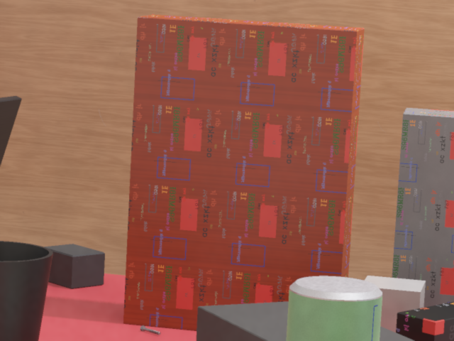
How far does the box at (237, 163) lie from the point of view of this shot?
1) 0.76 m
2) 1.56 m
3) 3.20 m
2) 1.56 m
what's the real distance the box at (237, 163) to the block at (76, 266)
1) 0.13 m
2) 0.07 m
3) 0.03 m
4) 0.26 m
4) 0.26 m
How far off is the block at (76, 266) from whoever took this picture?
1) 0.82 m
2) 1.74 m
2) 1.74 m
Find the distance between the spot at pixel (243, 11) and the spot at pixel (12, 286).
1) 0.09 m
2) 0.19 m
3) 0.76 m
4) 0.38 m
3) 0.76 m
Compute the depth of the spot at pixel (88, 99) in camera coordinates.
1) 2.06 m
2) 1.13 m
1) 2.06 m
